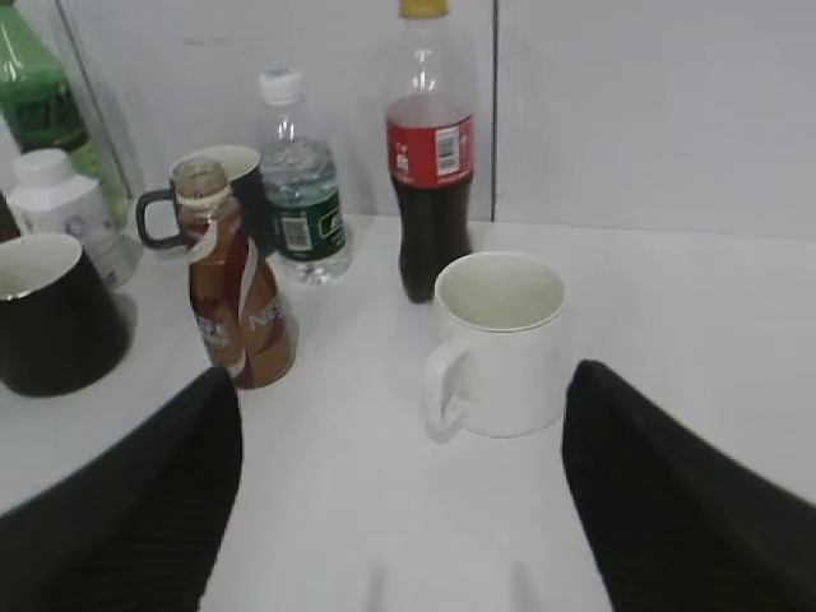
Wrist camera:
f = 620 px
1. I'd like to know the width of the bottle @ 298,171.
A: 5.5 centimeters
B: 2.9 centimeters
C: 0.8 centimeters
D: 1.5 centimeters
A: 5.5 centimeters
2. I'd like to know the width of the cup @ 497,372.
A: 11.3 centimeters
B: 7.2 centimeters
B: 7.2 centimeters
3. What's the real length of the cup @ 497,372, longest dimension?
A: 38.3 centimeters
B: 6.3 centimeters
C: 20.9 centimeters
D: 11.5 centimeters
D: 11.5 centimeters
